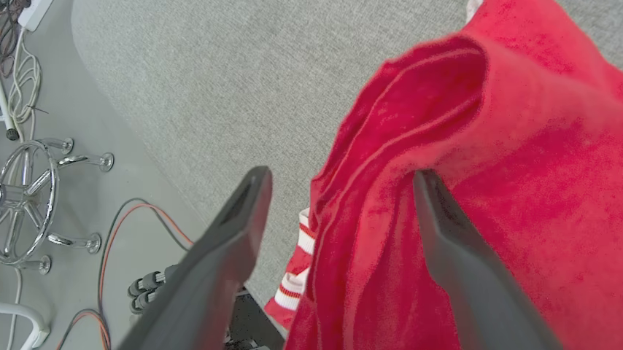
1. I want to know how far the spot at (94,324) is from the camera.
36.4 inches
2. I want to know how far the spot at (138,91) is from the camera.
12.3 inches
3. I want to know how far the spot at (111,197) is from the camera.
37.4 inches
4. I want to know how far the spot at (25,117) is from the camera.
51.5 inches
